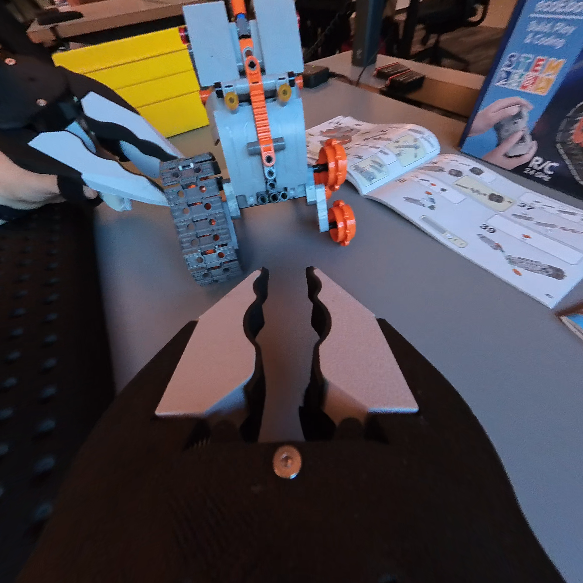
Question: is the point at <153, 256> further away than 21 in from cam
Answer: no

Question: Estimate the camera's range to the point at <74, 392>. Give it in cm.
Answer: I'd say 15.2 cm.

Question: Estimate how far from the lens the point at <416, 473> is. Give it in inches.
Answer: 1.9 in from the camera.

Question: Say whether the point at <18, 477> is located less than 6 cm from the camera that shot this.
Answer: no

